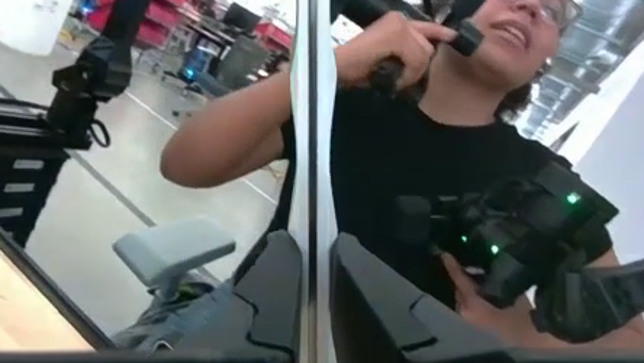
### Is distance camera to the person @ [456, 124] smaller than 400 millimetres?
no

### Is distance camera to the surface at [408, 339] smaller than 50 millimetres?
no

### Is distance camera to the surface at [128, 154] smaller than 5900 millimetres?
yes

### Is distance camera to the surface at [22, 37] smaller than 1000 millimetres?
no

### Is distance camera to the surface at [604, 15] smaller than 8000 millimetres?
yes

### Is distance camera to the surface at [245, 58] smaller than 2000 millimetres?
no

